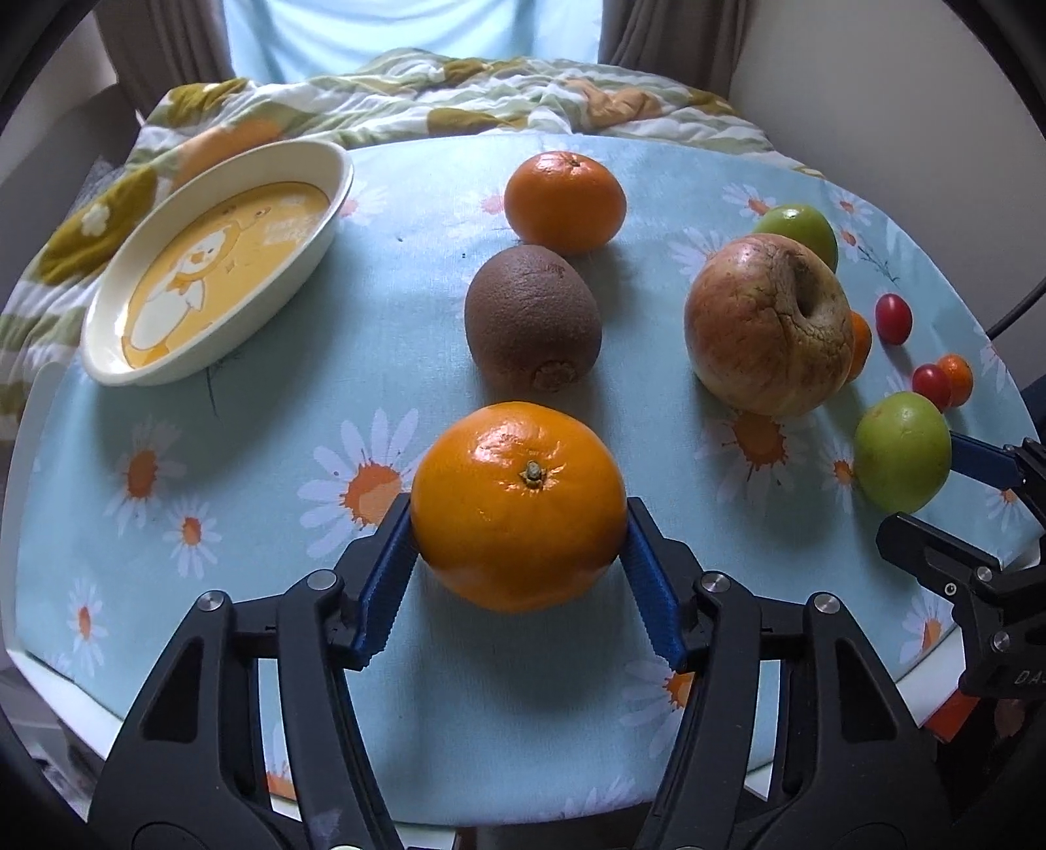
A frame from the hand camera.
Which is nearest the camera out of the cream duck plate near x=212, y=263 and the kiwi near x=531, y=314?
the kiwi
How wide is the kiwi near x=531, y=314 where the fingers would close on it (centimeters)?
4.8 centimeters
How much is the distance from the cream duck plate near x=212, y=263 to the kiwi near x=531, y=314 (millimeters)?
208 millimeters
